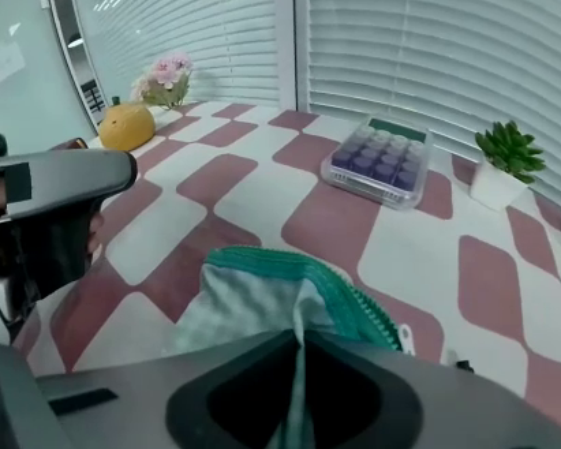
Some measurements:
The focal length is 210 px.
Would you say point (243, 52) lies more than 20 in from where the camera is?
no
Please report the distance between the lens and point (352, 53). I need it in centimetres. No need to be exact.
Close to 25 cm.
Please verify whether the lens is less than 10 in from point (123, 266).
yes
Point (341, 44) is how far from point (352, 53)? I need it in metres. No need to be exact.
It's about 0.02 m.
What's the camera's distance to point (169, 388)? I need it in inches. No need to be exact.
2 in, roughly.
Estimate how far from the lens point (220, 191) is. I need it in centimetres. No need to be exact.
Approximately 20 cm.
